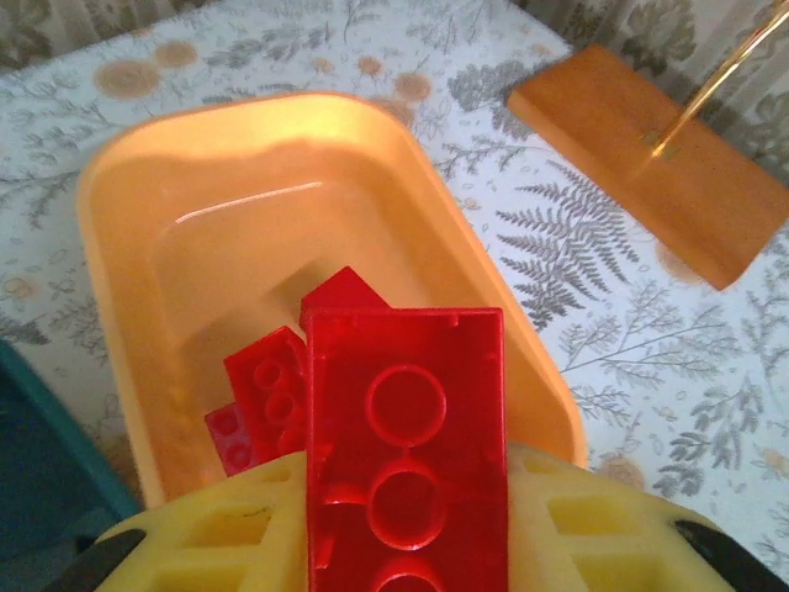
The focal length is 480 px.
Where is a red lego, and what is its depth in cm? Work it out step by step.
Pixel: (407, 445)
Opposite edges: (307, 450), (504, 450)
Apparent span = 504 - 307 = 197 px
Real span ~ 3.0 cm
Distance = focal length * real span / apparent span = 480 * 3.0 / 197 = 7.3 cm
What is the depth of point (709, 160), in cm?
37.4
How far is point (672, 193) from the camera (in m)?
0.352
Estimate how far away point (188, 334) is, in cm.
24.6
